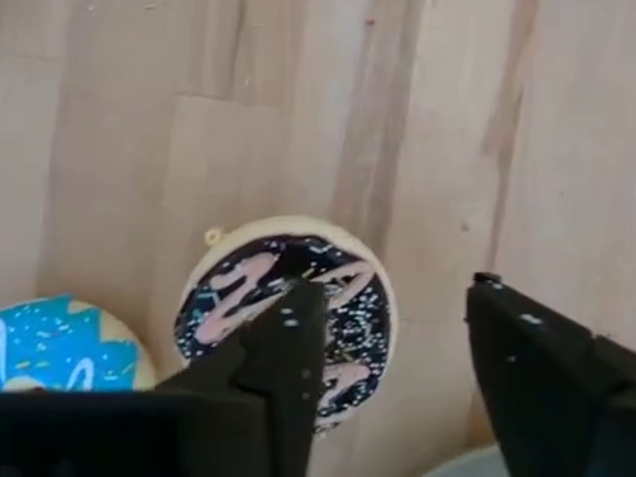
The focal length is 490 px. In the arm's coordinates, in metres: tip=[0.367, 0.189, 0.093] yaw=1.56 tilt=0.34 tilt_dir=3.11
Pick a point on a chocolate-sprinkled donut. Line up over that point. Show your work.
Chocolate-sprinkled donut: pixel (358, 330)
Spot straight below the gripper: (377, 255)
Gap right in the image ≈ -0.008 m
Gap up in the image ≈ -0.027 m
Image right, in the arm's axes = (cos(yaw), sin(yaw)) = (cos(1.56), sin(1.56)) = (0.011, 1.000)
Image up, in the arm's axes = (-sin(yaw), cos(yaw)) = (-1.000, 0.011)
Move = gap right × image right + gap up × image up = -0.008 × (0.011, 1.000) + (-0.027) × (-1.000, 0.011) = (0.027, -0.008) m
Goal = tip + move = (0.367, 0.189) + (0.027, -0.008) = (0.394, 0.181) m
Length of the move = √(0.027² + (-0.008)²) = 0.028 m
Already lined up (within 0.02 m)? 0.028 ≥ 0.02, so no
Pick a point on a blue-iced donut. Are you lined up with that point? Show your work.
Blue-iced donut: pixel (39, 349)
Spot straight below the gripper: (377, 255)
Gap right in the image ≈ -0.120 m
Gap up in the image ≈ -0.033 m
Image right, in the arm's axes = (cos(yaw), sin(yaw)) = (cos(1.56), sin(1.56)) = (0.011, 1.000)
Image up, in the arm's axes = (-sin(yaw), cos(yaw)) = (-1.000, 0.011)
Move = gap right × image right + gap up × image up = -0.120 × (0.011, 1.000) + (-0.033) × (-1.000, 0.011) = (0.032, -0.120) m
Goal = tip + move = (0.367, 0.189) + (0.032, -0.120) = (0.399, 0.069) m
Length of the move = √(0.032² + (-0.120)²) = 0.124 m
Lined up (within 0.02 m)? 0.124 ≥ 0.02, so no
